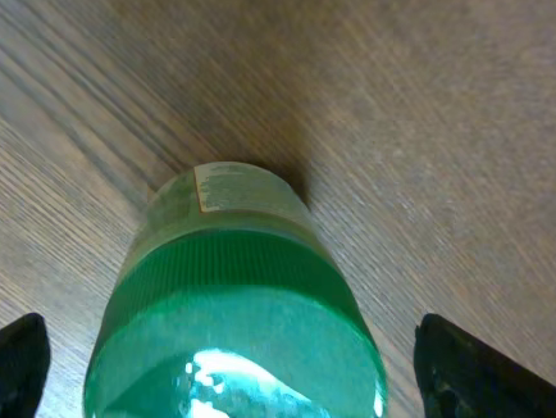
> How far are you from the bottle? Measure from the fingertips. Reply in plain English.
From the end effector fingertips to the bottle it is 0.018 meters.
